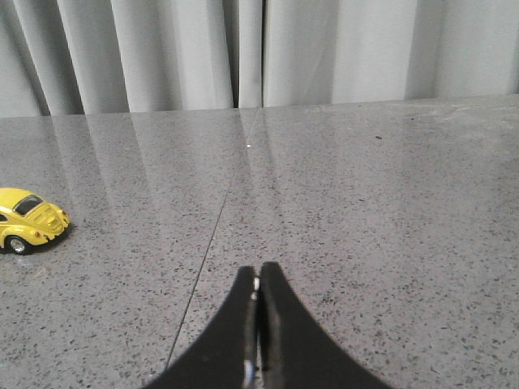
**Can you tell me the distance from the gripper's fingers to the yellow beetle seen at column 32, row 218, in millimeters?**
The gap is 261 millimeters.

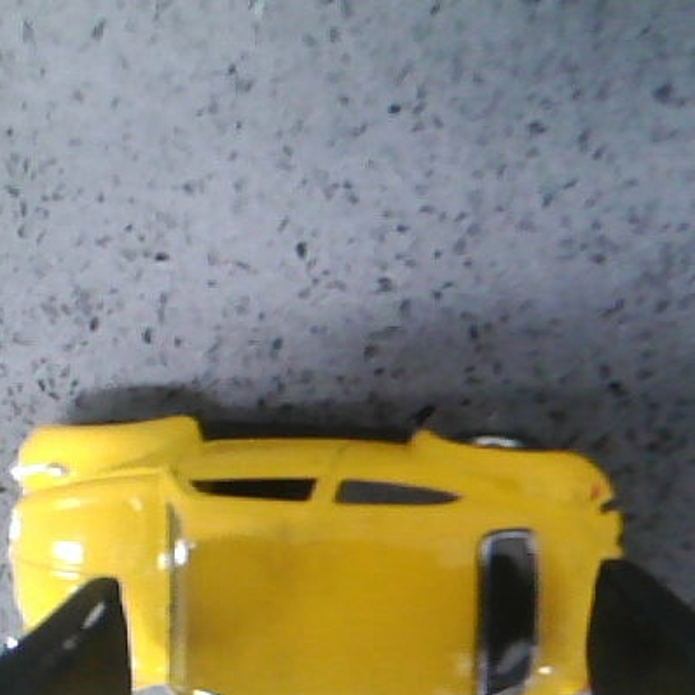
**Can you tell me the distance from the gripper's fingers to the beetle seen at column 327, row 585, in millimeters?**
The gap is 12 millimeters.

